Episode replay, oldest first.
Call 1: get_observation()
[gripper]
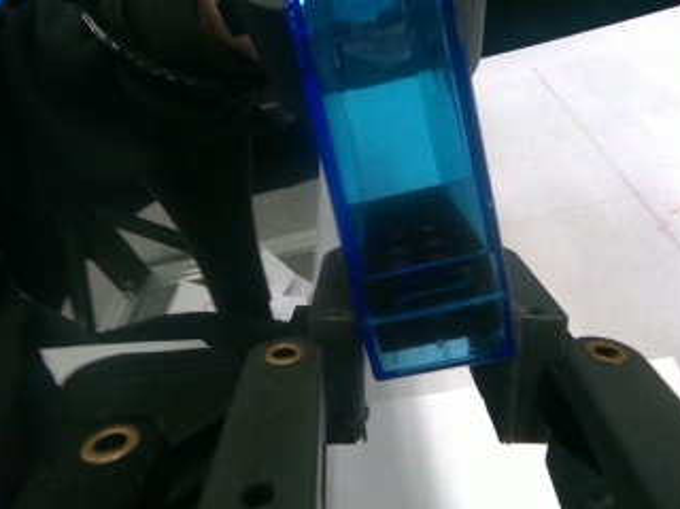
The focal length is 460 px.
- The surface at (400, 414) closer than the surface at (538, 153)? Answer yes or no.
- Yes.
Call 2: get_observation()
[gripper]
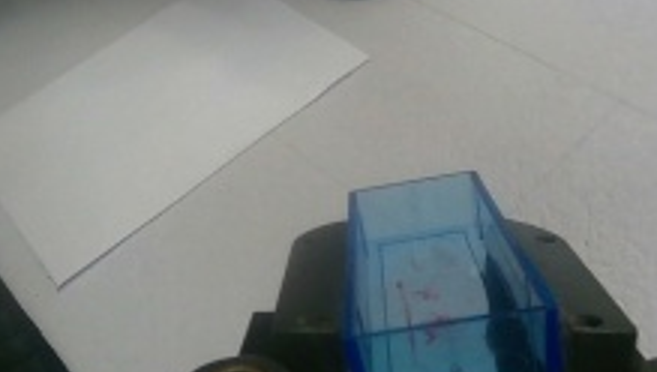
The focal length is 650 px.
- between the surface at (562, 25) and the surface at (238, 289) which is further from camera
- The surface at (562, 25).
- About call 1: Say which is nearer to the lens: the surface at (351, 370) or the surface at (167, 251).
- The surface at (351, 370).
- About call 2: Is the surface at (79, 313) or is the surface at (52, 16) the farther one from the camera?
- The surface at (52, 16).
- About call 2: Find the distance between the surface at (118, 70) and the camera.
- Roughly 30.0 cm.
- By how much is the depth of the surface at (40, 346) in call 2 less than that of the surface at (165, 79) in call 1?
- 5.1 cm.
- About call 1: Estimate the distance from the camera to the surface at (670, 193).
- Roughly 24.7 cm.
